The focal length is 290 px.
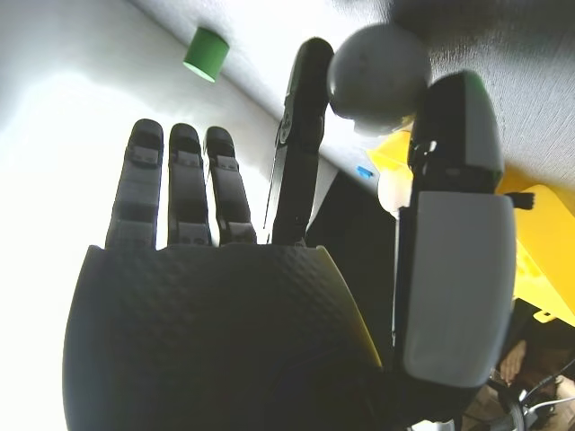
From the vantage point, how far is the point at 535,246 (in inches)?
7.39

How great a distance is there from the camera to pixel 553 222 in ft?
0.623

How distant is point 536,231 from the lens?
189mm

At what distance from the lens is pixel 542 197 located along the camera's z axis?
7.57 inches

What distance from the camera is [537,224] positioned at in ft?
0.623

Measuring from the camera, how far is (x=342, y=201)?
81.3cm

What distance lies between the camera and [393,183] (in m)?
0.270

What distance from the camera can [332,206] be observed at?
0.810 metres
